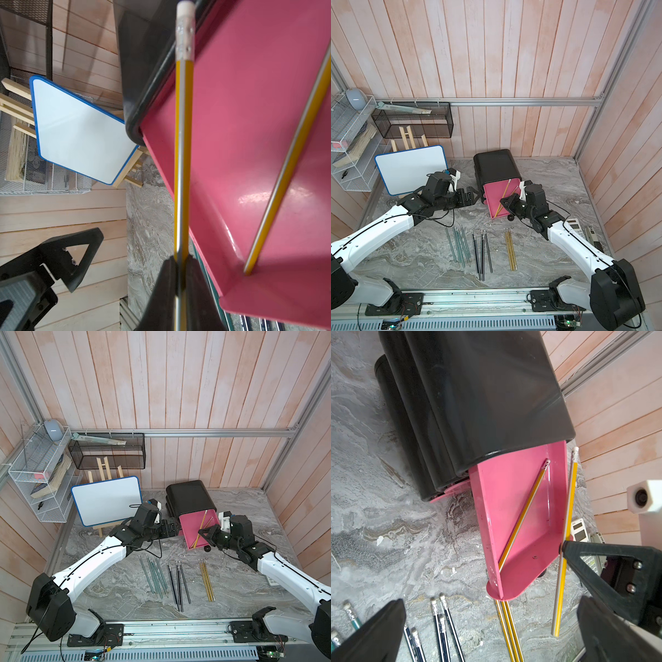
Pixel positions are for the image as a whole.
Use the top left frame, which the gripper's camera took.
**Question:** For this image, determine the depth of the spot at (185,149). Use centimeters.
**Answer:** It's about 8.1 centimeters away.

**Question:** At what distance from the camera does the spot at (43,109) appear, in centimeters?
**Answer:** I'd estimate 38.7 centimeters.

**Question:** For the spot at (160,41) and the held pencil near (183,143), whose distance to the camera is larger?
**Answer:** The spot at (160,41) is more distant.

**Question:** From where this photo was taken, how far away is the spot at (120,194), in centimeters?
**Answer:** Estimated at 78.3 centimeters.

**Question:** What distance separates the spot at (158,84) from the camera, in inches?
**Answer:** The depth is 5.0 inches.

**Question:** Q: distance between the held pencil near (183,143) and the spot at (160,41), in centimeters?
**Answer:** About 8.0 centimeters apart.

